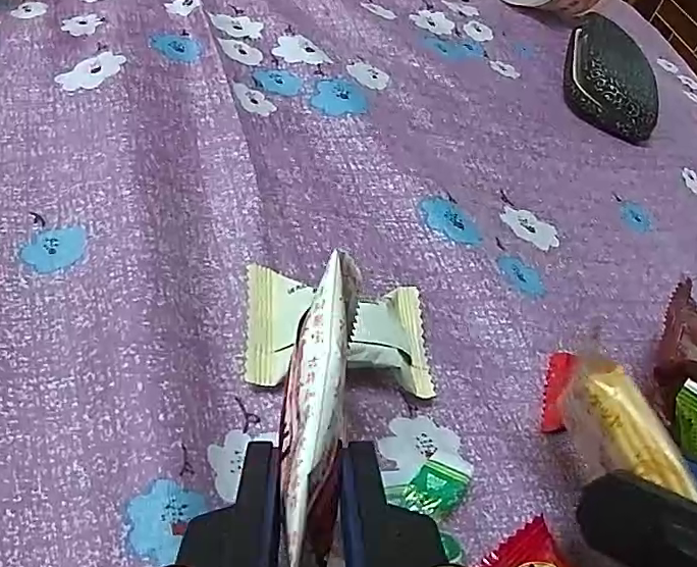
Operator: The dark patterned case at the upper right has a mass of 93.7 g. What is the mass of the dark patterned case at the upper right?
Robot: 93.7 g
Operator: i need the depth for the red-and-white packet near x=316, y=385
No need to be exact.
Robot: Around 11 cm
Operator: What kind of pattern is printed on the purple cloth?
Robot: White and blue flowers
Operator: What depth does the camera see the purple cloth near x=112, y=141 at? No need to be exact.
Robot: Around 20 cm
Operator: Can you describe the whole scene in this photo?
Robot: A black gripper holds a thin white packet with reddish markings above a purple cloth printed with white and blue flowers. A pale wrapped item lies just behind the packet, and more colourful wrapped items are gathered at the lower right. A dark patterned case sits near the upper right.
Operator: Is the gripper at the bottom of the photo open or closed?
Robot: Closed on a packet
Operator: What distance separates the black case near x=611, y=90 from the camera? No need to be exact.
Robot: Around 33 cm
